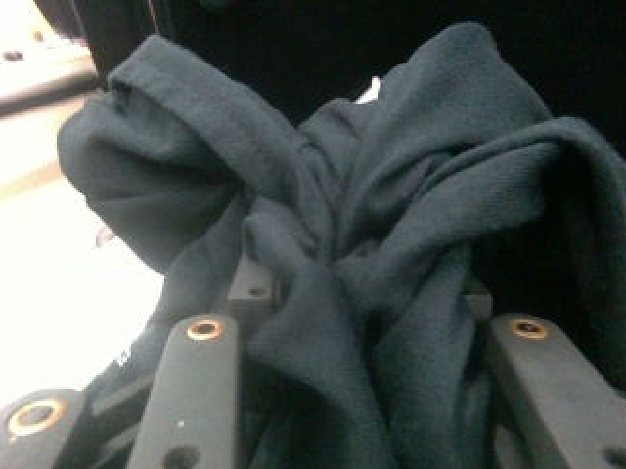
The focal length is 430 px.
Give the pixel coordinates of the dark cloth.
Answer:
[376,256]

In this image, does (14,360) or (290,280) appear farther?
(14,360)

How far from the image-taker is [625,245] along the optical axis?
7.5 centimetres

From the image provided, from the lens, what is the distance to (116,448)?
6.1cm

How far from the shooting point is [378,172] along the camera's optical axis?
0.293 feet

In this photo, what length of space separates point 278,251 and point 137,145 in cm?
5.5

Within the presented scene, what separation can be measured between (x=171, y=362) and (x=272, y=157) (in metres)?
0.056

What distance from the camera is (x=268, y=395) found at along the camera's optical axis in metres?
0.072

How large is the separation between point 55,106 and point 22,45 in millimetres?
841

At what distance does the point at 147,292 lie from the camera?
482mm

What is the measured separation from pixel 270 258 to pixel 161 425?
0.041 metres

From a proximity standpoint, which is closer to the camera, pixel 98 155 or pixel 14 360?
pixel 98 155

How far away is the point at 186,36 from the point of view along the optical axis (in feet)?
5.001

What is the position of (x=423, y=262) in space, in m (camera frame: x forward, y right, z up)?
(0.076, 0.020, -0.005)

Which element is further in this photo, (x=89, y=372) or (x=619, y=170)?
(x=89, y=372)

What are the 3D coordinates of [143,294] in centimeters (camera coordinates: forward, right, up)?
(48.0, -19.4, -6.8)

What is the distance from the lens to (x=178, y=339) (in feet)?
0.226

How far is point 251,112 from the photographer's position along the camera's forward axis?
10.4 centimetres
